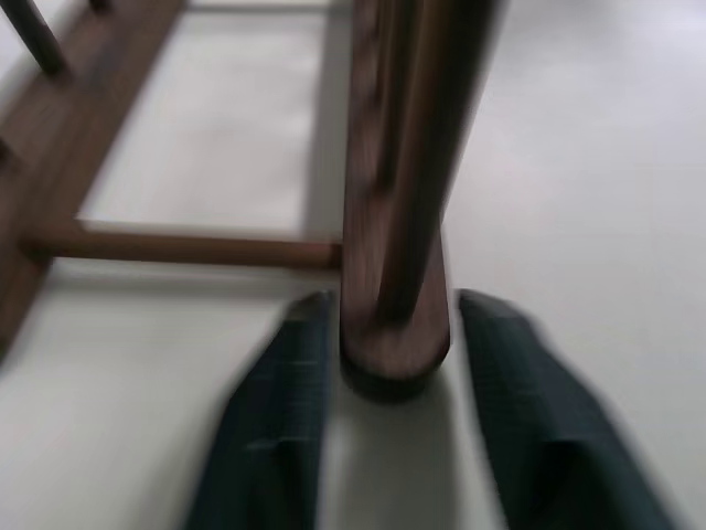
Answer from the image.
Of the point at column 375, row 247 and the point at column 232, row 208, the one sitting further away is the point at column 232, row 208.
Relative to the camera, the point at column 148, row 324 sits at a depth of 4 inches.
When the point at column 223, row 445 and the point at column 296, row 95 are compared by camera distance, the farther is the point at column 296, row 95.
